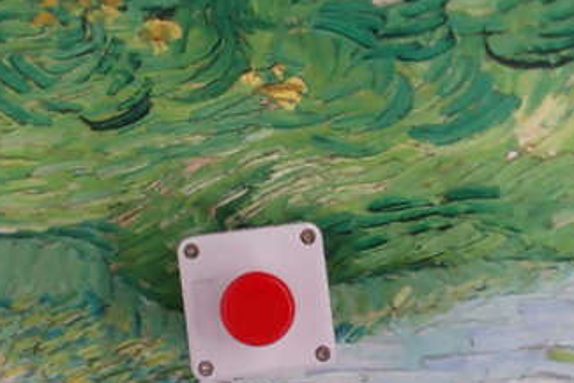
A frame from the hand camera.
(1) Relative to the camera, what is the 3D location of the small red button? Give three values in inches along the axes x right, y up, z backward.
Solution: (-0.2, -1.9, -14.6)
